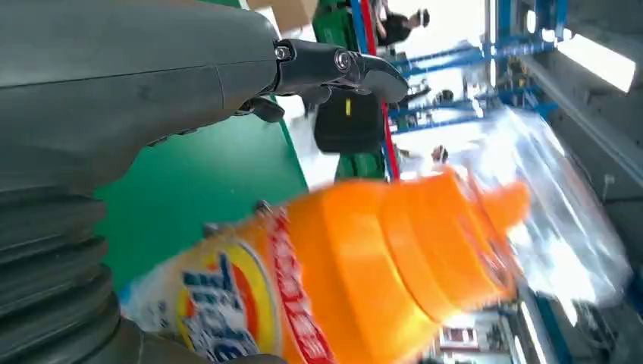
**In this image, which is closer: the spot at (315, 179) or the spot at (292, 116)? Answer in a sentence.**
The spot at (292, 116) is nearer.

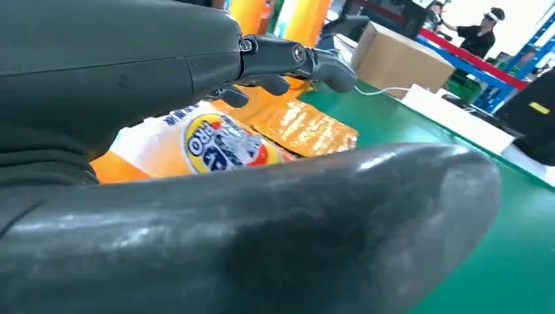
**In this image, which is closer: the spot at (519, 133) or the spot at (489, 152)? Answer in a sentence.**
The spot at (489, 152) is nearer.

